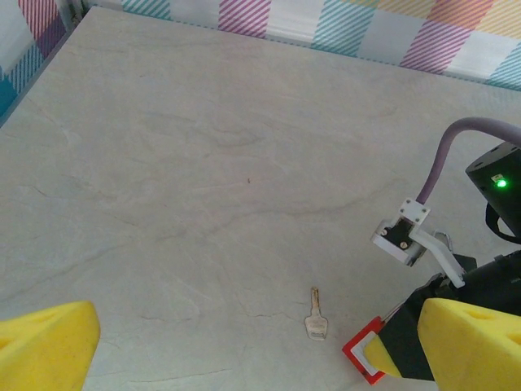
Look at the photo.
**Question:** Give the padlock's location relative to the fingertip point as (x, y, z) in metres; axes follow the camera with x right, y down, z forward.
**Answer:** (0.096, 0.115, 0.198)

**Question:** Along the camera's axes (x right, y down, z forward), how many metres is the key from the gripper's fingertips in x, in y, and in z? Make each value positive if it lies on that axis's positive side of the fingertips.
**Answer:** (0.062, 0.092, 0.232)

